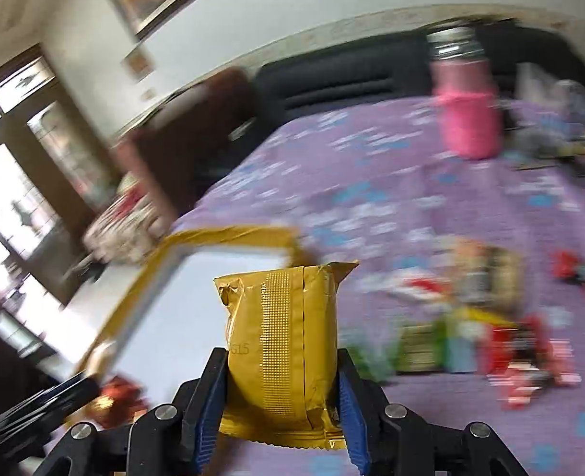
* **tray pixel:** 223,237
